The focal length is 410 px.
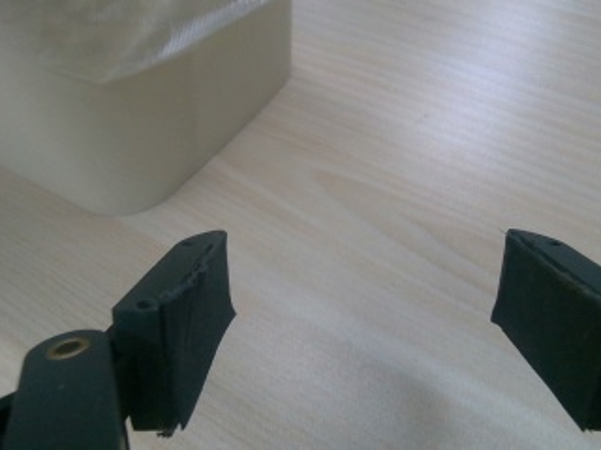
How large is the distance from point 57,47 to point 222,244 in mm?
86

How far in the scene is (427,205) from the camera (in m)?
0.177

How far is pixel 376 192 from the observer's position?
181 mm

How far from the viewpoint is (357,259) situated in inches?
6.38

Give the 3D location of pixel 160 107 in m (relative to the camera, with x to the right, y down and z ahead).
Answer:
(-0.050, -0.042, 0.150)

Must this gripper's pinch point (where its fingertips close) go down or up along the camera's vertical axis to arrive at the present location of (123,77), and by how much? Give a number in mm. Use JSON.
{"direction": "up", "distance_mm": 53}

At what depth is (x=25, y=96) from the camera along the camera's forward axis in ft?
0.469

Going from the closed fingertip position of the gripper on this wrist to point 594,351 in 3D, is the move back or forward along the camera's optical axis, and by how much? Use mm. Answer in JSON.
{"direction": "back", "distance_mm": 47}

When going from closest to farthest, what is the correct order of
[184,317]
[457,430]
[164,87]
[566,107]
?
[184,317], [457,430], [164,87], [566,107]

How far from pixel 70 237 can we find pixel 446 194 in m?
0.160

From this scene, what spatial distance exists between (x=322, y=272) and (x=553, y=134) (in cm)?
14.5

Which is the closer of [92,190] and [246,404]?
[246,404]

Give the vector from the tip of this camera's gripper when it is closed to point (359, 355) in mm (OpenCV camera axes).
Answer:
(5, 39, 29)

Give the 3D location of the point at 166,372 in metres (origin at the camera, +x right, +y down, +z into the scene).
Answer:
(-0.022, 0.024, 0.069)

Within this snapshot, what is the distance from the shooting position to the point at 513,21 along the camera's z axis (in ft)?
0.868

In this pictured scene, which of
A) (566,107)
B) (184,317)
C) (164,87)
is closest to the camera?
(184,317)

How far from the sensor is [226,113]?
0.187 metres

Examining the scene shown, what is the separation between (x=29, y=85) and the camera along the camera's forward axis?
0.138 m

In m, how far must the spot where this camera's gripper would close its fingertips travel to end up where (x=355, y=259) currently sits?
0.051

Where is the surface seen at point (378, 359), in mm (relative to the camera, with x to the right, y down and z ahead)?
(27, 47, 140)

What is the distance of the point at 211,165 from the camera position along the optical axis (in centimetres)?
19.1

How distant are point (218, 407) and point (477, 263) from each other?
4.34 inches

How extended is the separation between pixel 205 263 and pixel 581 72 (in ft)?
0.849

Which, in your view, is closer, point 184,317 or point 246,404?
point 184,317

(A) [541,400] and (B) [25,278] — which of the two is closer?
(A) [541,400]

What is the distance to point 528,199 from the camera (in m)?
0.178
